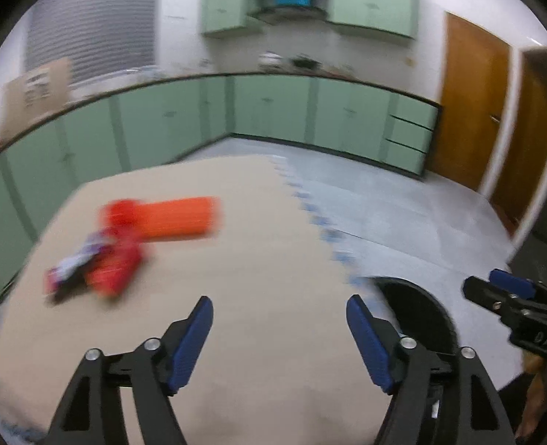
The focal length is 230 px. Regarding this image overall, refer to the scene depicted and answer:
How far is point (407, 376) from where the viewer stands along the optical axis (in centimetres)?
5.0

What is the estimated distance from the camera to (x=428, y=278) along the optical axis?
861mm

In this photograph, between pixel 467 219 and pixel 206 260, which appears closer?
pixel 206 260

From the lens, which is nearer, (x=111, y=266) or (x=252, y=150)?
(x=111, y=266)

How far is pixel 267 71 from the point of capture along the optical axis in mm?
1882

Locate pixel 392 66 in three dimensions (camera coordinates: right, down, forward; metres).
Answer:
(1.214, -1.665, 1.691)

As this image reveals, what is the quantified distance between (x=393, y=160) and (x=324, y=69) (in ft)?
3.544

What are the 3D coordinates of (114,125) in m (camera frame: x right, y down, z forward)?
(-1.109, -0.699, 1.168)

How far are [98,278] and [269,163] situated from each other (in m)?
0.409

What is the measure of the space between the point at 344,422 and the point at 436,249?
124.9 cm

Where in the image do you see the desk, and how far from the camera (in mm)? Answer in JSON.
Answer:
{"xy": [265, 253], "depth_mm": 274}

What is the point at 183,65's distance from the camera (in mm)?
1936

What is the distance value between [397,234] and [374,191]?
19.42 inches

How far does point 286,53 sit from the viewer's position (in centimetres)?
208.8

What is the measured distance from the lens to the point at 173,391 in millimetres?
54

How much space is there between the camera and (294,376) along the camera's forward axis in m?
0.156

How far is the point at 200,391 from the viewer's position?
0.459ft

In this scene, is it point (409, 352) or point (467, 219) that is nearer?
point (409, 352)
